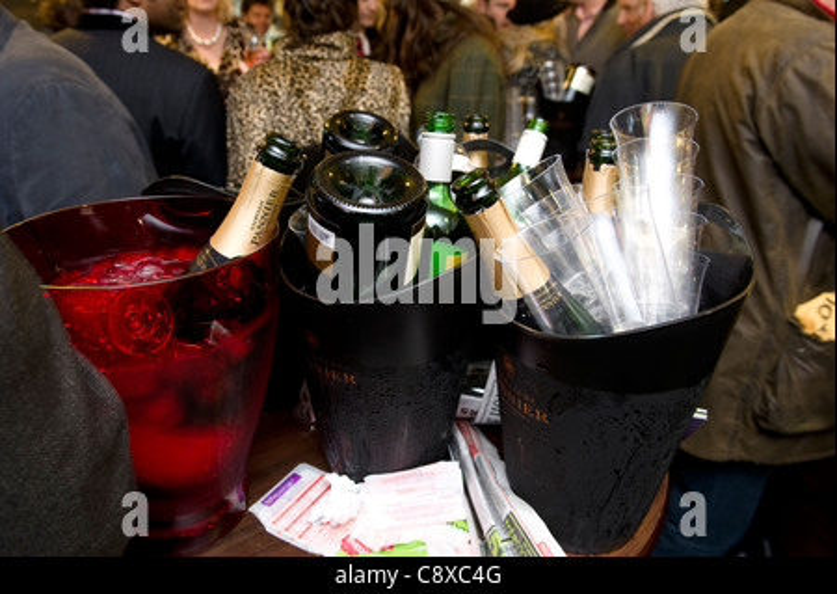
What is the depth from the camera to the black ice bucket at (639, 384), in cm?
54.2
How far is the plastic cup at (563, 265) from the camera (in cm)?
55.2
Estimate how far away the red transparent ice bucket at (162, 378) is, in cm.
55.5
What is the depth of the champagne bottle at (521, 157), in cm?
72.7
